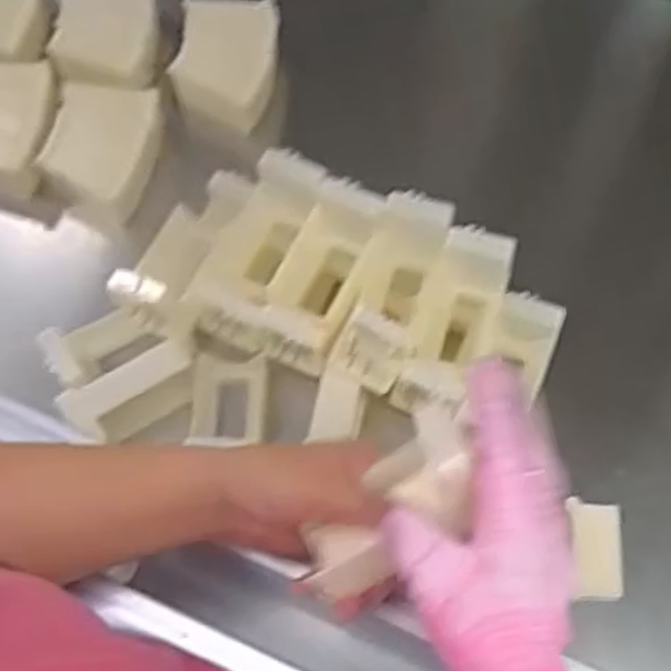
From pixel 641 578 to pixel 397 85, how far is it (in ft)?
2.76

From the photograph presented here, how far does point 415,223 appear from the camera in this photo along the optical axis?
619 millimetres

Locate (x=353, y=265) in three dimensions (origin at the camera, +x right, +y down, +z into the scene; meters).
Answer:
(0.017, -0.050, 0.660)

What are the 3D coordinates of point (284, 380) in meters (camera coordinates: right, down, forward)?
(-0.041, 0.042, 0.701)

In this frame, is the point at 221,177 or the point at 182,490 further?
the point at 221,177

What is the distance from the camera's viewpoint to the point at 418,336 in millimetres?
590

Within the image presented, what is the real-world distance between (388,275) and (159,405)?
211 mm

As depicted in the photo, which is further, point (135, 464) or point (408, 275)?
point (408, 275)

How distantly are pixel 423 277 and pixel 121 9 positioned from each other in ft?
1.29

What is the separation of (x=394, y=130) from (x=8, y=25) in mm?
758

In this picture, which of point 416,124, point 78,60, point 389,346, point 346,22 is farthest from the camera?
point 416,124

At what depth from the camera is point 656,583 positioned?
1.02 metres

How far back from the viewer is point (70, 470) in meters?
0.43

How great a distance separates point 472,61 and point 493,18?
10.0 centimetres

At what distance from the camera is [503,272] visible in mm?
610

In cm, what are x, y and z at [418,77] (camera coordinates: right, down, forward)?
(13.7, -38.4, 133.6)

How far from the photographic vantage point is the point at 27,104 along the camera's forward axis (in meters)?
0.79

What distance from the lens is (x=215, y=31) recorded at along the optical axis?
81.6 cm

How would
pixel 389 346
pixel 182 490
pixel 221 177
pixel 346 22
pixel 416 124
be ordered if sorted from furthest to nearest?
pixel 416 124 → pixel 346 22 → pixel 221 177 → pixel 389 346 → pixel 182 490

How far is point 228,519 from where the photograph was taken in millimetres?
419

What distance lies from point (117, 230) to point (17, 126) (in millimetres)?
124

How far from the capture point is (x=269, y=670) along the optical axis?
44.5cm

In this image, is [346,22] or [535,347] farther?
[346,22]
